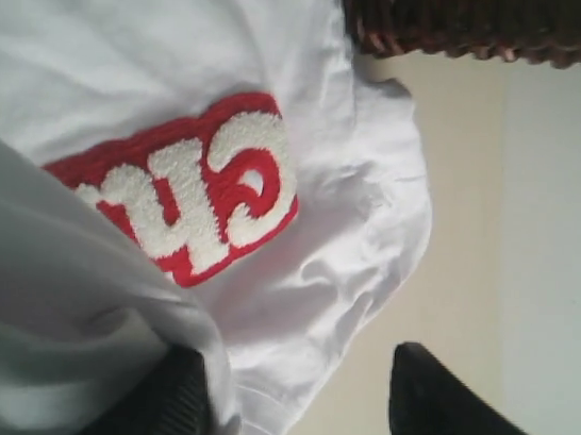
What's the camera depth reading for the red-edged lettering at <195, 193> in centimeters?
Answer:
I'd say 25.1 cm.
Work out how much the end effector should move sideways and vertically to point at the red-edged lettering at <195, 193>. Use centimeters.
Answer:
4.9 cm left and 0.5 cm up, roughly.
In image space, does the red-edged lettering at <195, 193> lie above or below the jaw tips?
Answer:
In the image, the red-edged lettering at <195, 193> is above the jaw tips.
